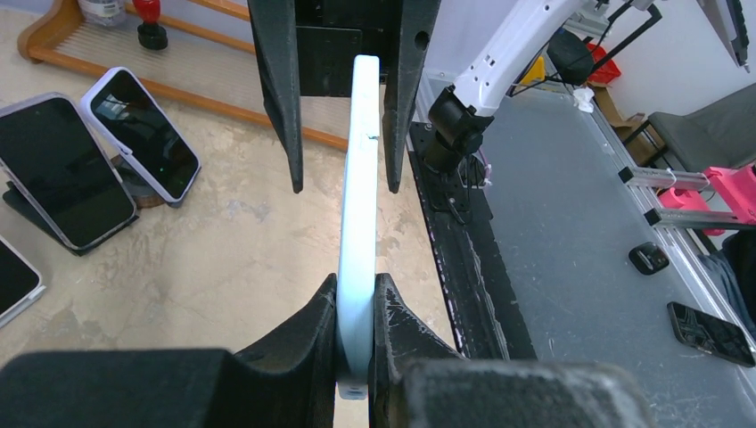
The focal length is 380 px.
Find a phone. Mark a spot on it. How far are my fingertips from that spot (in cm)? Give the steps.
Where the fingertips would meet: pixel (363, 282), depth ~ 14.8 cm
Phone: pixel (124, 113), depth ~ 40.3 cm
Forward = object depth - fingertip depth = 40.3 - 14.8 = 25.5 cm
Right of the fingertips ~ -26.8 cm
Down from the fingertips ~ -13.5 cm
Distance = sqrt(forward**2 + right**2 + down**2) = sqrt(25.5**2 + (-26.8)**2 + (-13.5)**2) = 39.4 cm
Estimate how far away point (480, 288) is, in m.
0.56
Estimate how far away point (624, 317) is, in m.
0.61
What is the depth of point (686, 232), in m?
0.81
